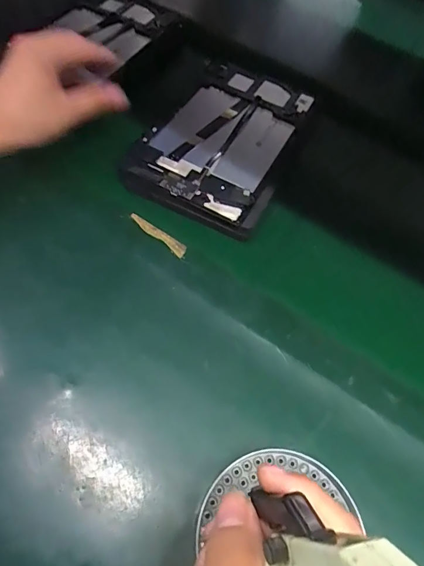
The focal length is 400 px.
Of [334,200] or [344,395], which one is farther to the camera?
[334,200]

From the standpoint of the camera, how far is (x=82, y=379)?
33.4cm

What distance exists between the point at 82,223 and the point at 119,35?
11.92 inches

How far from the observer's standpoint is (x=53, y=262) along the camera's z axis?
39.1 cm

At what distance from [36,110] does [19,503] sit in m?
0.311

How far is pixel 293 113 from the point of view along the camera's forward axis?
49.2 cm

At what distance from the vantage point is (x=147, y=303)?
0.363 m

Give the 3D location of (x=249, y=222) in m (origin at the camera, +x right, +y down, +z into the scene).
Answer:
(0.038, -0.061, 0.403)

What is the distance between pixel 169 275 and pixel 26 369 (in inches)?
5.79

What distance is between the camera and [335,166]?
1035mm

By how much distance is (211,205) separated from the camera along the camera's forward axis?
0.407m

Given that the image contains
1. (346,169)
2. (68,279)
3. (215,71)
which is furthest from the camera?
(346,169)

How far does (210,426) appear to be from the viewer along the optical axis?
0.319 m

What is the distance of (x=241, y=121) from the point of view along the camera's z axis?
47.8 centimetres

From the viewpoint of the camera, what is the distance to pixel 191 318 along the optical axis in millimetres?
361

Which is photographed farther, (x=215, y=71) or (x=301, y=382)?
(x=215, y=71)

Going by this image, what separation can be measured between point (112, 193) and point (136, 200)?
0.092 feet

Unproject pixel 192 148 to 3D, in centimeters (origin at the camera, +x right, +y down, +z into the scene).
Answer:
(-2.2, -15.0, 44.3)

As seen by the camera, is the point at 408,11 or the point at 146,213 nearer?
the point at 146,213

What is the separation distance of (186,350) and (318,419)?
122 millimetres

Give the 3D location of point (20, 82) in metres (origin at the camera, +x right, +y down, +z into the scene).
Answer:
(-0.145, -0.152, 0.301)

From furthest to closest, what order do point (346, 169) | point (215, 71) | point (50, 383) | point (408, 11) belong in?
point (346, 169)
point (408, 11)
point (215, 71)
point (50, 383)

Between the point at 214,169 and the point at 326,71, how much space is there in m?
0.638
